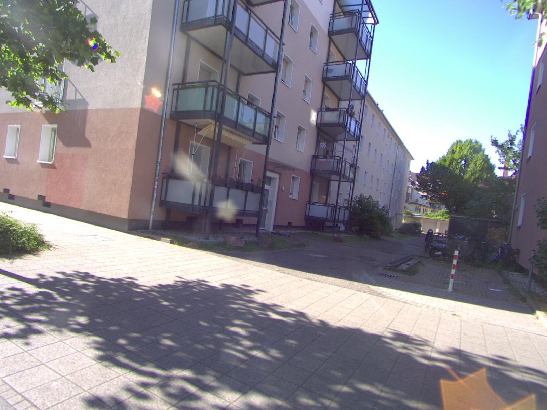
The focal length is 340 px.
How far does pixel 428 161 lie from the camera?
1939 inches

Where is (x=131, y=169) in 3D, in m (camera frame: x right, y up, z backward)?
(-4.29, 1.02, -10.13)

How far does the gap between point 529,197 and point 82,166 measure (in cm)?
1645

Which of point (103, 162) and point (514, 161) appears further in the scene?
point (514, 161)

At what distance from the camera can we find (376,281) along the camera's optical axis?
8022 millimetres

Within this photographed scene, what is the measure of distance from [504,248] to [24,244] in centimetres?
1755

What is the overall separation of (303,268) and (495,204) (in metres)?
17.0

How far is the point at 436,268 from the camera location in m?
12.2

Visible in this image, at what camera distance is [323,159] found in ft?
68.9

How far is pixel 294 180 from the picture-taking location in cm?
2034

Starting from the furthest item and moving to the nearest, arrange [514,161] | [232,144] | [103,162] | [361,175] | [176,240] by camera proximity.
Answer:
[361,175] → [514,161] → [232,144] → [103,162] → [176,240]

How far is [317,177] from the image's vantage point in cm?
2240

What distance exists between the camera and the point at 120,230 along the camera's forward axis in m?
10.5

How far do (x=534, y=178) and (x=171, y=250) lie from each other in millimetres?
12999

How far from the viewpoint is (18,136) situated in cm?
1373

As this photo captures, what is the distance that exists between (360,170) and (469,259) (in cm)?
1888

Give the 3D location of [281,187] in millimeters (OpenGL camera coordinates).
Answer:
(409, 921, -18309)

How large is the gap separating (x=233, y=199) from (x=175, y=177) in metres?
2.08

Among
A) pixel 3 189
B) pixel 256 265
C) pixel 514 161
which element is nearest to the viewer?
pixel 256 265

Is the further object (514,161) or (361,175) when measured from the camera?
(361,175)

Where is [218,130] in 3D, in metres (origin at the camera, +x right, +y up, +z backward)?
(-1.85, 2.40, -11.36)

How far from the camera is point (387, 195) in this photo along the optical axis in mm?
44778
